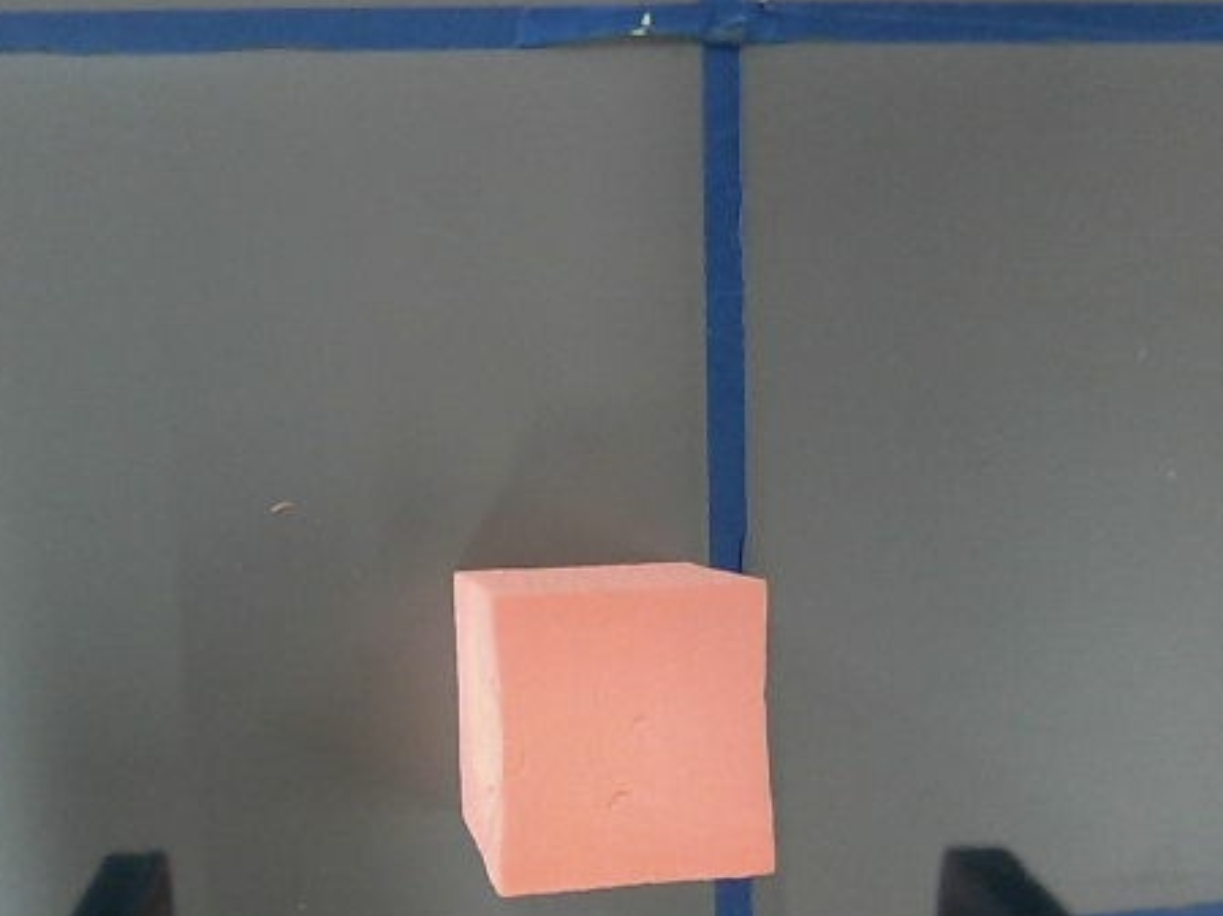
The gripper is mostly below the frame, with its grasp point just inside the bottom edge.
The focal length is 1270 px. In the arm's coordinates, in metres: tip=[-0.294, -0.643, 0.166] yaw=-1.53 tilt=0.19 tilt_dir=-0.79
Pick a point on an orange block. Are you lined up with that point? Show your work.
Orange block: pixel (615, 748)
Spot straight below the gripper: (431, 691)
Offset right in the picture ≈ 0.031 m
Offset up in the picture ≈ -0.002 m
Picture right, in the arm's axes = (cos(yaw), sin(yaw)) = (cos(-1.53), sin(-1.53)) = (0.041, -0.999)
Picture up, in the arm's axes = (-sin(yaw), cos(yaw)) = (0.999, 0.041)
Move = offset right × picture right + offset up × picture up = 0.031 × (0.041, -0.999) + (-0.002) × (0.999, 0.041) = (-0.001, -0.031) m
Target = tip + move = (-0.294, -0.643) + (-0.001, -0.031) = (-0.295, -0.674) m
Length of the move = √((-0.001)² + (-0.031)²) = 0.031 m
Lined up (within 0.02 m)? 0.031 ≥ 0.02, so no
